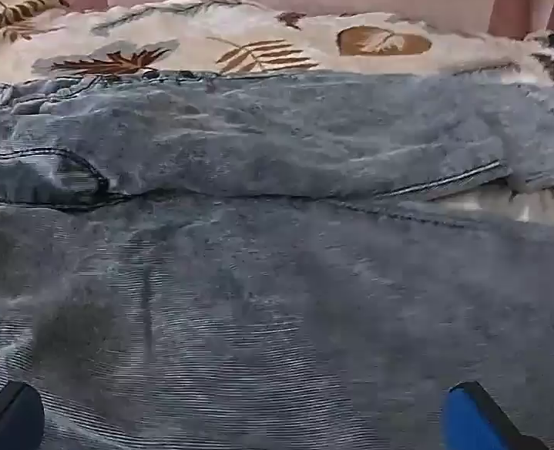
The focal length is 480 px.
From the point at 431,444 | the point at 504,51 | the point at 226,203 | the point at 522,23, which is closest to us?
the point at 431,444

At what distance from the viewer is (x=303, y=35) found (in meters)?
0.530

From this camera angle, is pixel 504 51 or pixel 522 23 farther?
pixel 522 23

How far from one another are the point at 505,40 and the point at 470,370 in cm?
67.1

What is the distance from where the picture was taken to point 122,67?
42.8 cm

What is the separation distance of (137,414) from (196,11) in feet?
1.781

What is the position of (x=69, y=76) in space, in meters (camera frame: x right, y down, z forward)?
(-0.179, -0.133, 0.375)

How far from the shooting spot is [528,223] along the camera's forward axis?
306 millimetres

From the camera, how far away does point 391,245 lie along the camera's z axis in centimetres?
26.5

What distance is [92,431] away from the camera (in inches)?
6.02

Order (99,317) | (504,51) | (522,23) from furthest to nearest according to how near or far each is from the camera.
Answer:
(522,23) → (504,51) → (99,317)

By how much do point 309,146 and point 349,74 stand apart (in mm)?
165

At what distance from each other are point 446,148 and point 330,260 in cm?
14.1

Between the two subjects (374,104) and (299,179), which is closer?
(299,179)

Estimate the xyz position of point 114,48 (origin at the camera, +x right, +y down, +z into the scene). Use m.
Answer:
(-0.171, -0.191, 0.464)

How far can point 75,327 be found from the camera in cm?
18.6

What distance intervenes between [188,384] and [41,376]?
2.32 inches

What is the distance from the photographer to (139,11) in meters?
0.573

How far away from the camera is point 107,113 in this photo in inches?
10.07

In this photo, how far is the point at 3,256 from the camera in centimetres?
20.6

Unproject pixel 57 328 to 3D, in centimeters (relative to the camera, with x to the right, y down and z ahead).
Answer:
(-9.1, 4.3, 17.9)

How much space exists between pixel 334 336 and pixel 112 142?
0.157 m

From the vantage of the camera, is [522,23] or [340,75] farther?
[522,23]
